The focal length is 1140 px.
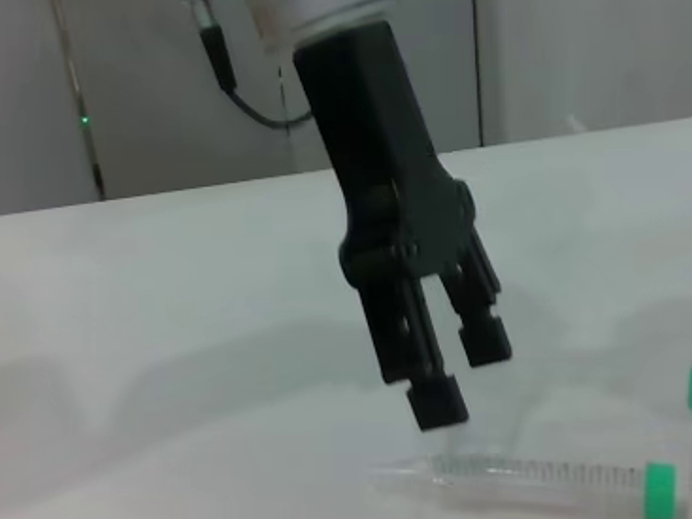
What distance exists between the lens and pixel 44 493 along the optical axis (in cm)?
49.2

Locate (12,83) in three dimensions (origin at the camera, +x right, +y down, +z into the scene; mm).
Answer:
(-569, -300, 2003)

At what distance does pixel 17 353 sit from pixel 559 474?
0.29 metres

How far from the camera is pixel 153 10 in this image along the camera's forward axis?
2.04m

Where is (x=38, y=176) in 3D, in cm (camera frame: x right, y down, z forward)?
(-54.8, -14.8, 208.6)

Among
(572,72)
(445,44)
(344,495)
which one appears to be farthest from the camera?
(445,44)

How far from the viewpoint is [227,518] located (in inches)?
18.38

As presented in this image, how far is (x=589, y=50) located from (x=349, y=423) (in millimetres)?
1072

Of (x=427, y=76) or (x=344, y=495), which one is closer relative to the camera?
(x=344, y=495)

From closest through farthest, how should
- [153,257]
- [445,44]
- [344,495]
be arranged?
[344,495]
[153,257]
[445,44]

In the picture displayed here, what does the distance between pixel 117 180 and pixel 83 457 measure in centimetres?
168.7

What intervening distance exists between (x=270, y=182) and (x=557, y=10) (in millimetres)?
934

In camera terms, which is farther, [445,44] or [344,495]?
[445,44]

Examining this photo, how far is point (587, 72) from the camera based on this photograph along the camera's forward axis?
1505 millimetres

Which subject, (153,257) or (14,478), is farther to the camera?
(153,257)

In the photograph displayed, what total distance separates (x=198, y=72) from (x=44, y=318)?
1.54 m

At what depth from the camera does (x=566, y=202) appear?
0.72m

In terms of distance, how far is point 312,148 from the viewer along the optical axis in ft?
7.42

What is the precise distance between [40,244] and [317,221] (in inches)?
6.72

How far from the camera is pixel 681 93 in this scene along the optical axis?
1.21 metres

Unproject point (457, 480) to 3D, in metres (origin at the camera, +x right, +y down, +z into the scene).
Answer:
(0.047, 0.093, 0.476)

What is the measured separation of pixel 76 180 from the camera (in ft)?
6.96

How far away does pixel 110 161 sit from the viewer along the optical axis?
83.98 inches
